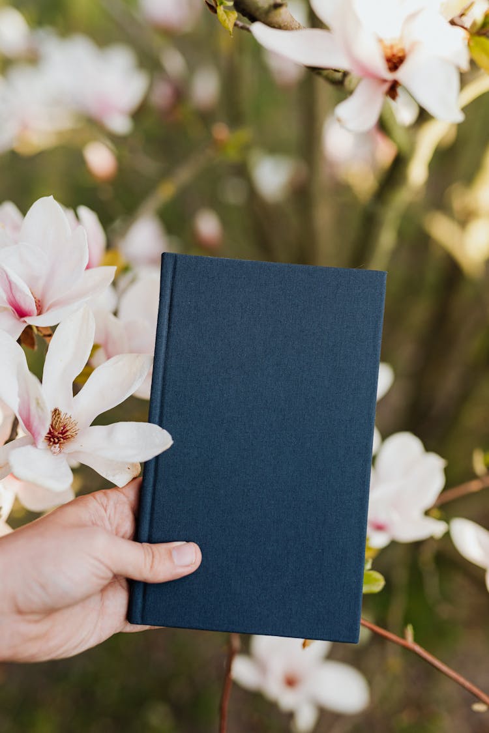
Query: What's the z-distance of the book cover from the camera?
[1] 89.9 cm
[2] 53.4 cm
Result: 2
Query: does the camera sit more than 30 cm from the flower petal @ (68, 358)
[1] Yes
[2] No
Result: 1
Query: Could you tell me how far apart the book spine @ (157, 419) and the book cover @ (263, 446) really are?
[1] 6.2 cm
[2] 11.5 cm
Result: 1
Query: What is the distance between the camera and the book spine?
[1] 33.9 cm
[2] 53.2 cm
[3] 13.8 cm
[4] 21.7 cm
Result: 2
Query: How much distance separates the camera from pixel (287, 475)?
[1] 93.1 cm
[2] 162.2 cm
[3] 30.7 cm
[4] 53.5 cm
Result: 4
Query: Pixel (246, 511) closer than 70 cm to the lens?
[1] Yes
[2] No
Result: 1
